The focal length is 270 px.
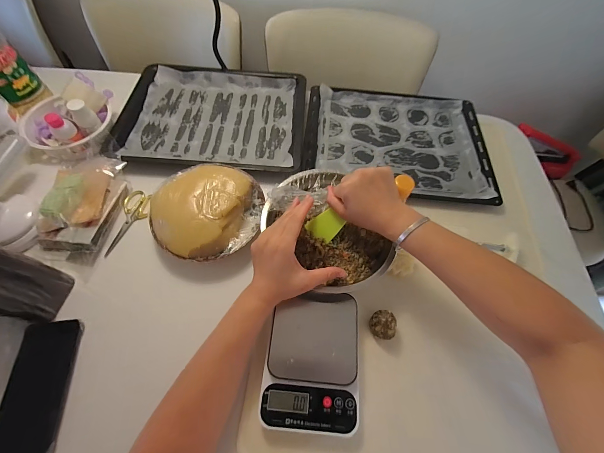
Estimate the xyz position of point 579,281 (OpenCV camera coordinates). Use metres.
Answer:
(0.478, 0.095, 0.458)

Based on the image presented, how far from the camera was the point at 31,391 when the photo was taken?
0.379 m

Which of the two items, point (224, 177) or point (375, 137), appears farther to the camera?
point (375, 137)

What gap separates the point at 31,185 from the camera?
0.483 m

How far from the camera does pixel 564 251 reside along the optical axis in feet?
1.586

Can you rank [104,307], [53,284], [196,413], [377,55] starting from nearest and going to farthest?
[196,413], [53,284], [104,307], [377,55]

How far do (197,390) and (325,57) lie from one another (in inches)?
33.49

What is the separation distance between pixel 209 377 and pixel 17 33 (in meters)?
1.009

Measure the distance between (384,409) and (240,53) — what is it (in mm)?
853

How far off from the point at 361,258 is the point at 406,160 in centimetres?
28.2

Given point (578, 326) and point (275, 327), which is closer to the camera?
point (578, 326)

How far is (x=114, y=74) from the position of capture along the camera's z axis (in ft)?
1.956

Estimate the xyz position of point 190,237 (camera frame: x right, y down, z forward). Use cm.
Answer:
(-17.6, 1.7, 41.9)

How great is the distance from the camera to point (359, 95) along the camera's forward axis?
0.654 metres

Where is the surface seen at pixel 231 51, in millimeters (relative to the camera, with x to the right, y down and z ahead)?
(-191, -473, 716)

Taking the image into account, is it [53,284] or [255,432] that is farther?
[53,284]

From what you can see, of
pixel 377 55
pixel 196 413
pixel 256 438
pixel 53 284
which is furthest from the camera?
pixel 377 55

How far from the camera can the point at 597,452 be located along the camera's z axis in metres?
0.187

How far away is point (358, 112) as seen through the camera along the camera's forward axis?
0.642 m

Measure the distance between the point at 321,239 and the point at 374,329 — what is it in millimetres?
154

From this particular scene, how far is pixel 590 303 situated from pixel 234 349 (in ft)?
1.906

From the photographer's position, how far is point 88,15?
27.08 inches

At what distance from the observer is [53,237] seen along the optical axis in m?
0.436
